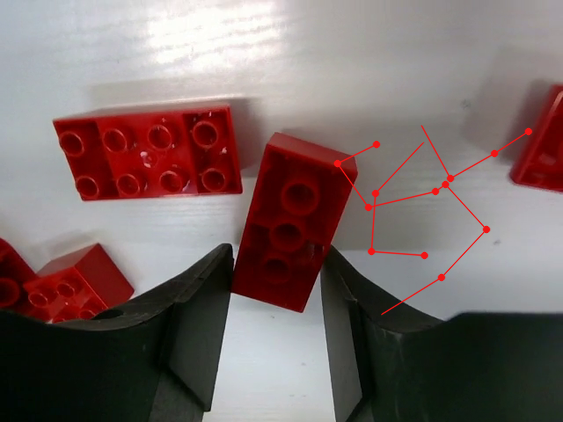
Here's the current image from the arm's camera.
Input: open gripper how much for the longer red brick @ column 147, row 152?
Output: 3.1 cm.
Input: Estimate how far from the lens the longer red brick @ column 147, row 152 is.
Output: 12.1 cm.
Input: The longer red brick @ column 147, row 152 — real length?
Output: 6.2 cm.
